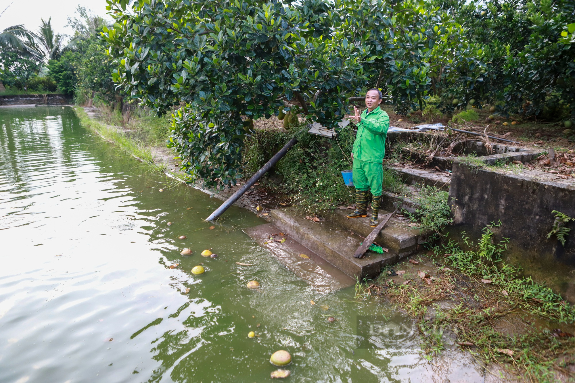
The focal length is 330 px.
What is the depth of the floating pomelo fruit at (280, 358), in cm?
251.0
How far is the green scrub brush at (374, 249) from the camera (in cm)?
373.4
